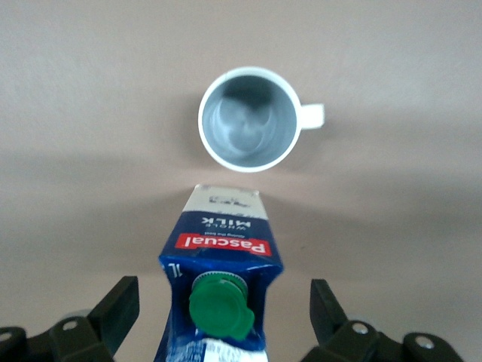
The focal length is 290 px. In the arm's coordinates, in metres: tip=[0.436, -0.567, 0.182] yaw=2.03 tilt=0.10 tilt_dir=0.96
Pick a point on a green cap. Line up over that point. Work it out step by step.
Green cap: pixel (220, 313)
Going straight down, the gripper lands at: (225, 294)
Error right in the image ≈ -0.002 m
Error up in the image ≈ 0.000 m
Image right, in the arm's axes = (cos(yaw), sin(yaw)) = (cos(2.03), sin(2.03)) = (-0.443, 0.896)
Image up, in the arm's axes = (-sin(yaw), cos(yaw)) = (-0.896, -0.443)
Move = error right · image right + error up · image up = -0.002 · (-0.443, 0.896) + 0.000 · (-0.896, -0.443) = (0.001, -0.002) m
Target = tip + move = (0.436, -0.567) + (0.001, -0.002) = (0.437, -0.569) m
Distance to move = √(0.001² + (-0.002)²) = 0.002 m
Lined up already (within 0.02 m)? 0.002 < 0.02, so yes
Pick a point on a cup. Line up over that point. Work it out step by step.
Cup: pixel (253, 117)
Going straight down, the gripper lands at: (225, 294)
Error right in the image ≈ 0.032 m
Error up in the image ≈ 0.107 m
Image right, in the arm's axes = (cos(yaw), sin(yaw)) = (cos(2.03), sin(2.03)) = (-0.443, 0.896)
Image up, in the arm's axes = (-sin(yaw), cos(yaw)) = (-0.896, -0.443)
Move = error right · image right + error up · image up = 0.032 · (-0.443, 0.896) + 0.107 · (-0.896, -0.443) = (-0.110, -0.019) m
Target = tip + move = (0.436, -0.567) + (-0.110, -0.019) = (0.326, -0.586) m
Distance to move = √((-0.110)² + (-0.019)²) = 0.112 m
Lined up already (within 0.02 m)? 0.112 ≥ 0.02, so no
